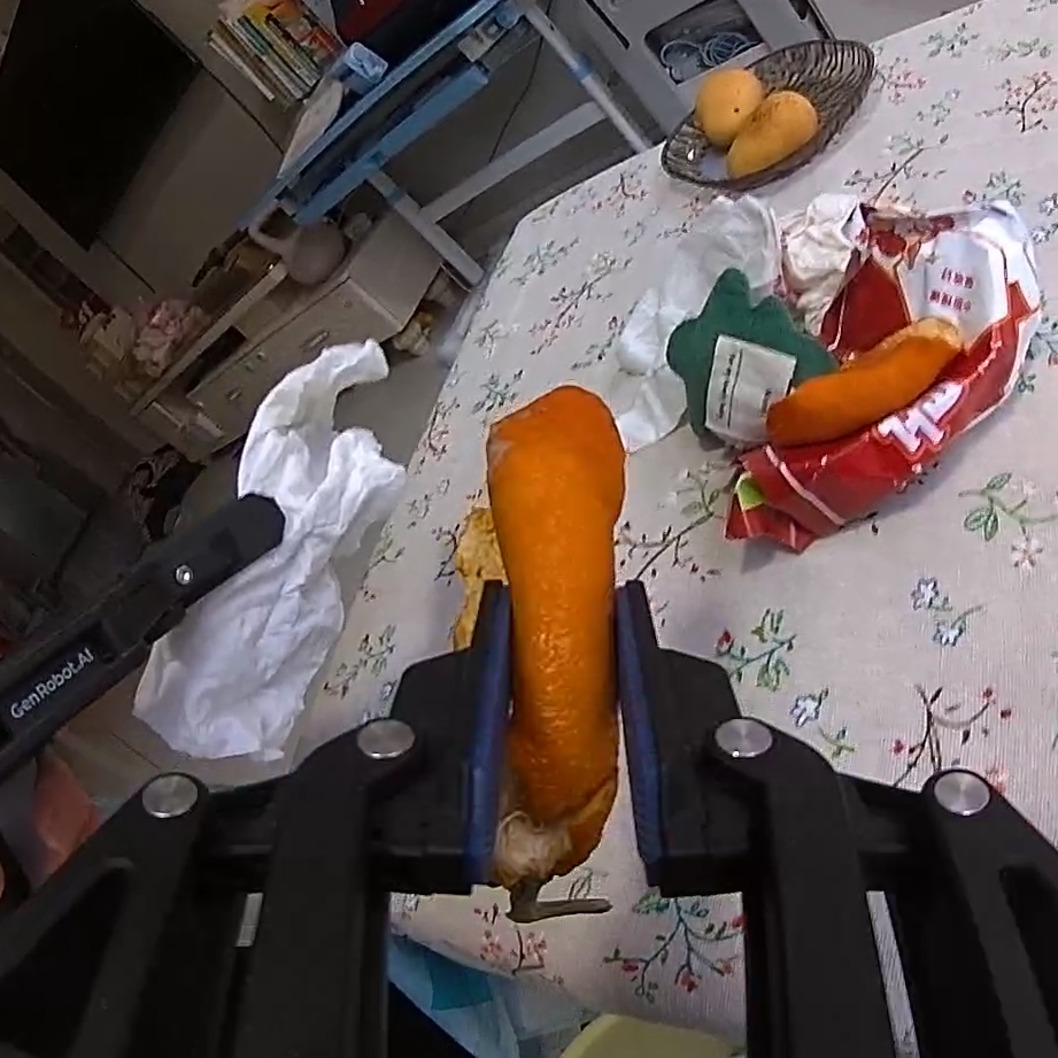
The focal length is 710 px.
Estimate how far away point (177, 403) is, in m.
2.400
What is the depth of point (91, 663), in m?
0.130
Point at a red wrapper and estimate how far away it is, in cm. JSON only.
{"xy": [957, 265], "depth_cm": 18.8}
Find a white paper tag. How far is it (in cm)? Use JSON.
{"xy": [747, 380], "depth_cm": 23.7}
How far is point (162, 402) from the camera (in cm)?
243.6
